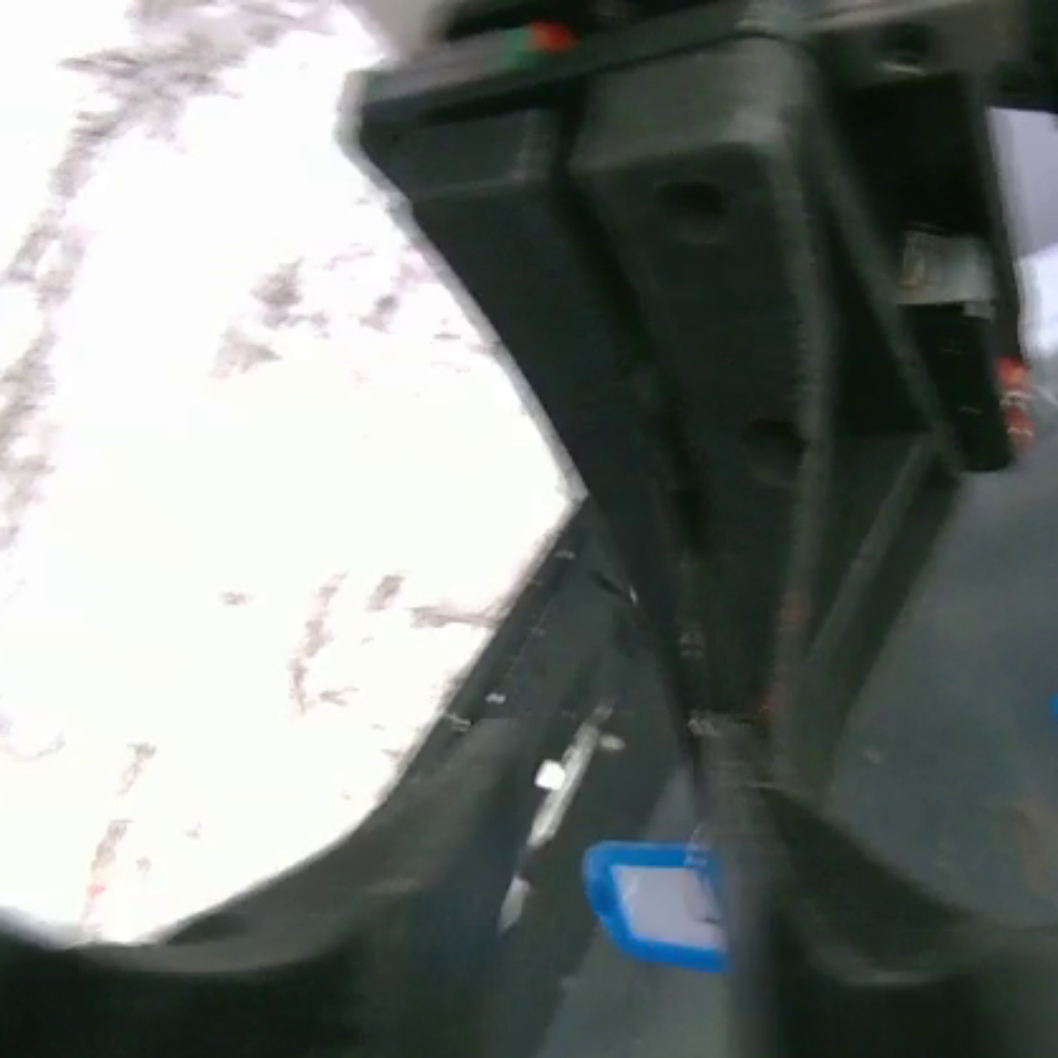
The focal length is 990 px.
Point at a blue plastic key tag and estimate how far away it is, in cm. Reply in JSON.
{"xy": [649, 892], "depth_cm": 16.8}
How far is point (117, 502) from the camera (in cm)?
50.3
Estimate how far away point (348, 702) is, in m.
0.54
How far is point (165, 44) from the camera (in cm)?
55.2
